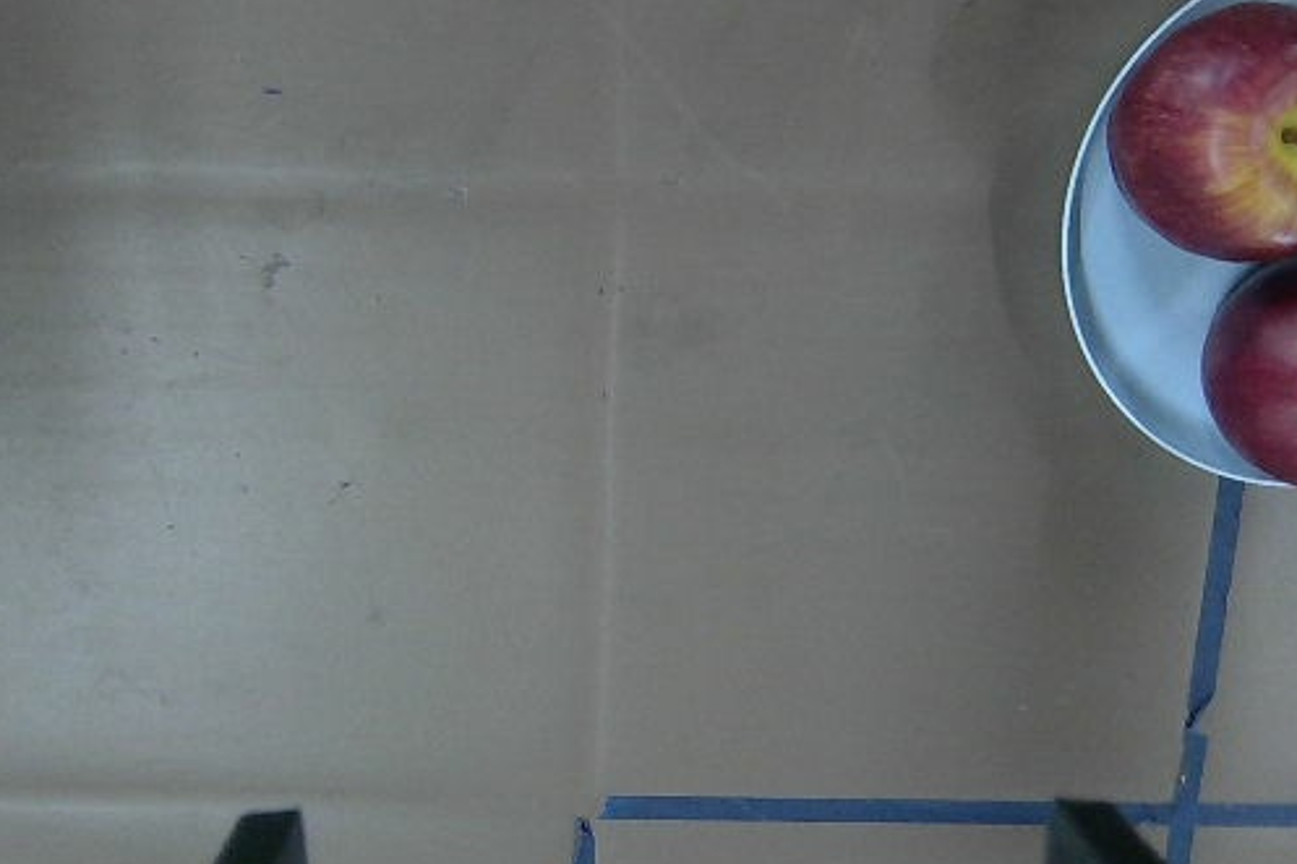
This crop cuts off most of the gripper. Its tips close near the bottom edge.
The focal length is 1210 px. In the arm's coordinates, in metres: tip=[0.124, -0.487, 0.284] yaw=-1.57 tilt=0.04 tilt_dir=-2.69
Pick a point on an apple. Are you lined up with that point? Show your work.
Apple: at (1256, 123)
Going straight down, the gripper lands at: (605, 451)
Offset right in the picture ~ 0.189 m
Offset up in the picture ~ 0.107 m
Picture right, in the arm's axes = (cos(yaw), sin(yaw)) = (cos(-1.57), sin(-1.57)) = (0.001, -1.000)
Picture up, in the arm's axes = (-sin(yaw), cos(yaw)) = (1.000, 0.001)
Move = offset right * picture right + offset up * picture up = 0.189 * (0.001, -1.000) + 0.107 * (1.000, 0.001) = (0.107, -0.189) m
Target = tip + move = (0.124, -0.487) + (0.107, -0.189) = (0.231, -0.676) m
Distance to move = sqrt(0.107**2 + (-0.189)**2) = 0.217 m
Lined up (within 0.02 m)? 0.217 >= 0.02, so no
